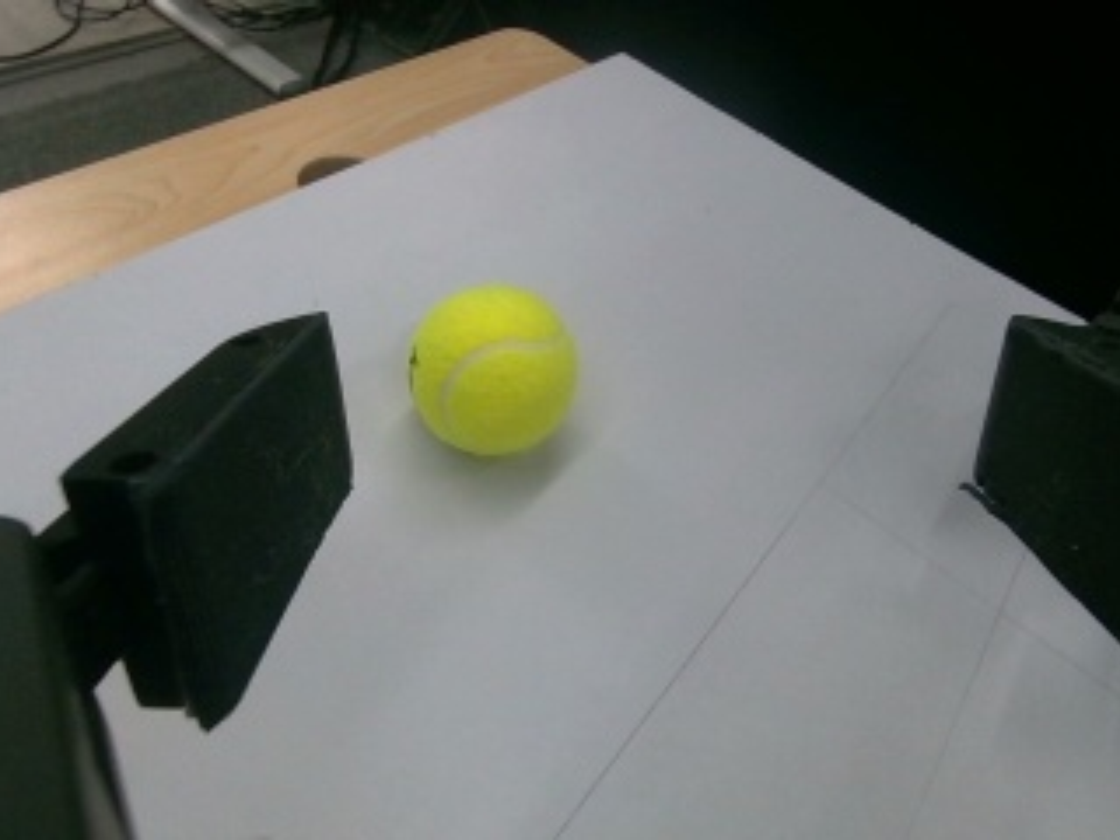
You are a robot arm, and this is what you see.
How wide does the ball measure in cm? Roughly is fine. Don't use digits. six centimetres
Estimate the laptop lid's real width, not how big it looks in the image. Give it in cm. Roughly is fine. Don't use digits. no laptop lid in view
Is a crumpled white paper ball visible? nope
